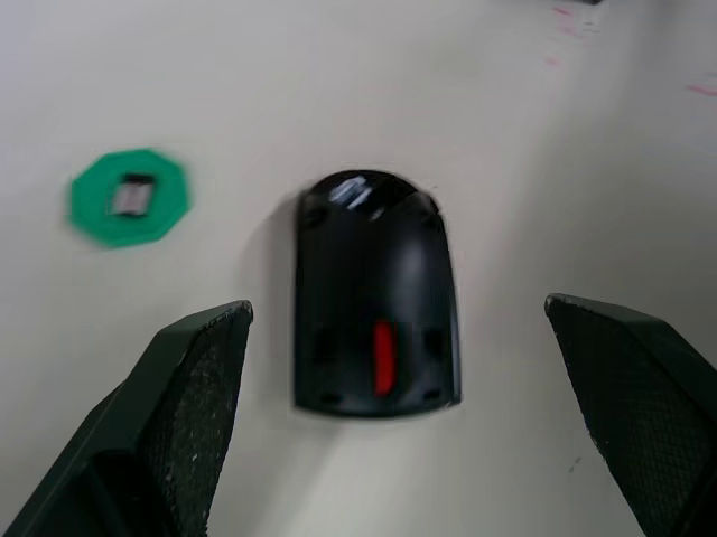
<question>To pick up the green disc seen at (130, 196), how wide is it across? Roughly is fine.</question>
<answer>5 cm</answer>
